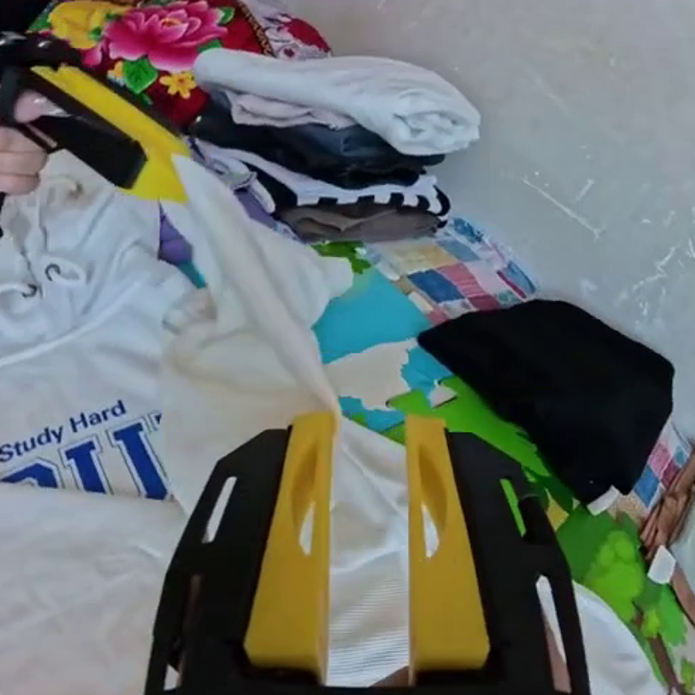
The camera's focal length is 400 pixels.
1. Can you tell how far the surface at (373,189) is from the camera, in cm? Round it.
Estimated at 62 cm.
2. How far off is the surface at (540,325) from whoever took this picture, in cm? Round it.
The depth is 54 cm.
3. For this image, determine the depth of the surface at (441,565). Report lengths in cm. Round it.
Looks like 7 cm.
4. Out of the surface at (154,303) and the surface at (632,184), which one is the farther away?
The surface at (632,184) is the farther one.
5. Depth to the surface at (51,249), please. Report lengths in cm. Round it.
36 cm, roughly.
6. How far away does the surface at (55,343) sit from the point where this was shot, in cm? Round it.
I'd say 34 cm.
